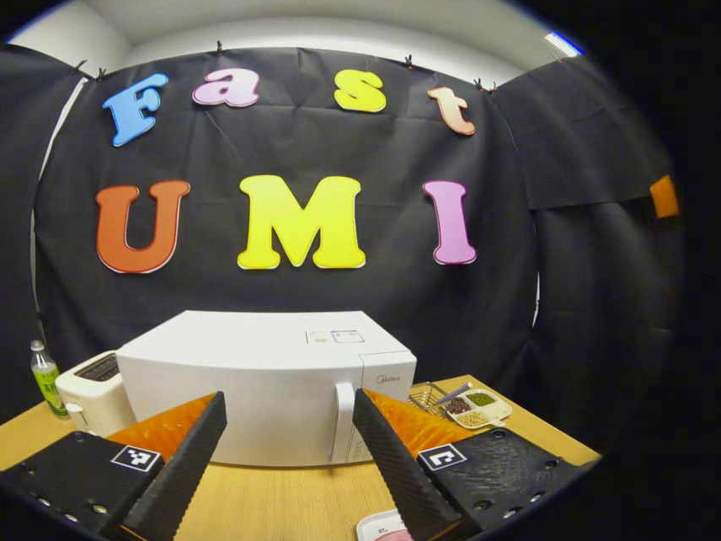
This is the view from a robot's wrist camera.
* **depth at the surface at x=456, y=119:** 838 millimeters.
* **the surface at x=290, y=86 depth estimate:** 666 millimeters.
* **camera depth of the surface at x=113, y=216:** 479 millimeters.
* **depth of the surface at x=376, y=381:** 291 millimeters.
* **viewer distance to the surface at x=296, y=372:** 263 millimeters.
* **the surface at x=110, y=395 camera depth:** 223 millimeters.
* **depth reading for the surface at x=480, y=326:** 790 millimeters.
